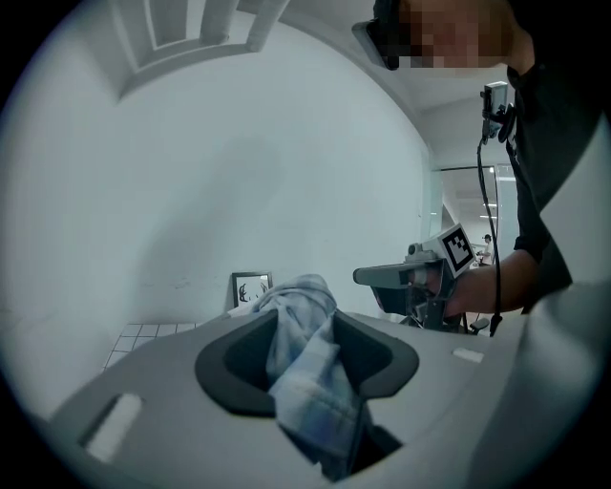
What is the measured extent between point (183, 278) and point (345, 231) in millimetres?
757

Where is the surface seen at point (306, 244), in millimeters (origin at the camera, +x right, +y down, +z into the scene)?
(3, 4, 657)

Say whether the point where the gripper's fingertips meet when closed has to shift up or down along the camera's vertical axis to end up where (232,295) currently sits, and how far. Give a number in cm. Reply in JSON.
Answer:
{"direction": "down", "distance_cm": 15.2}

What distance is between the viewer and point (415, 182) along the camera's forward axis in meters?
1.227

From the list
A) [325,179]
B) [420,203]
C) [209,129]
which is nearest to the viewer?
[209,129]

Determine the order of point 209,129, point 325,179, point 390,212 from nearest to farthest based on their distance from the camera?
point 209,129 → point 325,179 → point 390,212

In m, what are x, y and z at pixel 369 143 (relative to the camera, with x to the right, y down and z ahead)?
(0.430, -0.675, 0.816)

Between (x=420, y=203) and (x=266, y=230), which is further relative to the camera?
(x=420, y=203)

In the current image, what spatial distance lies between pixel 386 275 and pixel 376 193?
854mm

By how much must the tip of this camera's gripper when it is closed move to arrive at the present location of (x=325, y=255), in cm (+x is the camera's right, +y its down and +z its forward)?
(8.5, 0.8, 60.2)

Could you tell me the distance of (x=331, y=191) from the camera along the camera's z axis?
69.5cm

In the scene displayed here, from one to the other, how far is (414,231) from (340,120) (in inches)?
48.54

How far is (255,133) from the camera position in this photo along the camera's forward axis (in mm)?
473

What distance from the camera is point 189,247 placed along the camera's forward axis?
1.373 ft

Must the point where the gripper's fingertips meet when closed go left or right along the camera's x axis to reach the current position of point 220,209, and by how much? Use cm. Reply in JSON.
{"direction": "left", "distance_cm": 31.3}

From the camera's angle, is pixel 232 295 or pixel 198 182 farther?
pixel 232 295

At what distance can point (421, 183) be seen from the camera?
131.5 centimetres

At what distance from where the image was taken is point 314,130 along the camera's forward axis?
60.1 cm

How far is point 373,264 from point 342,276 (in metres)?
0.293

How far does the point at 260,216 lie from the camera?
538 mm

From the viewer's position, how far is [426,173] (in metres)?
1.387

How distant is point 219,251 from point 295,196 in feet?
1.240

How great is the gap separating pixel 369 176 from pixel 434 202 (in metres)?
1.449

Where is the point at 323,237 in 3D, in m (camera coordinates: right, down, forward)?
(0.082, -0.028, 0.696)

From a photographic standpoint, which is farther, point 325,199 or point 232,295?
point 325,199

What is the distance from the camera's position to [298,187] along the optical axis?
60.4cm

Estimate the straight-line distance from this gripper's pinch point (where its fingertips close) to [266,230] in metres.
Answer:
0.490
